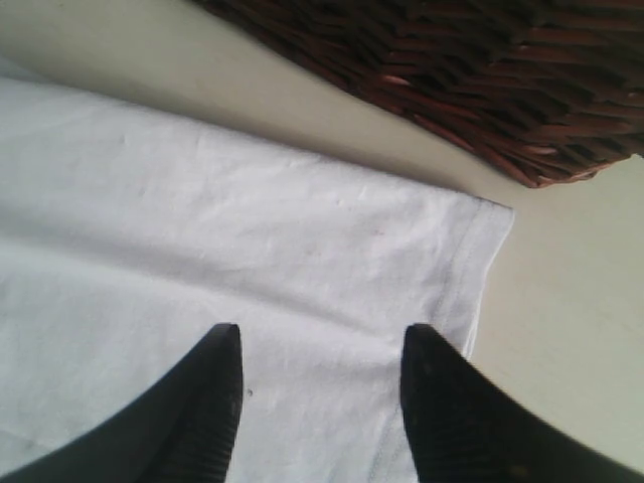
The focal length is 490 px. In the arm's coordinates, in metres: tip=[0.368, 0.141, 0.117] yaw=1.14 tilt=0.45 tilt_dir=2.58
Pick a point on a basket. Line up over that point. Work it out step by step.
Basket: pixel (530, 85)
Going straight down, the gripper lands at: (295, 307)
Error right in the image: about 0.087 m
Error up in the image: about 0.094 m
Image right, in the arm's axes = (cos(yaw), sin(yaw)) = (cos(1.14), sin(1.14)) = (0.418, 0.909)
Image up, in the arm's axes = (-sin(yaw), cos(yaw)) = (-0.909, 0.418)
Move = error right * image right + error up * image up = 0.087 * (0.418, 0.909) + 0.094 * (-0.909, 0.418) = (-0.049, 0.118) m
Target = tip + move = (0.368, 0.141) + (-0.049, 0.118) = (0.319, 0.259) m
Distance to move = sqrt((-0.049)^2 + 0.118^2) = 0.128 m
Lined up already (within 0.02 m)? 0.128 >= 0.02, so no
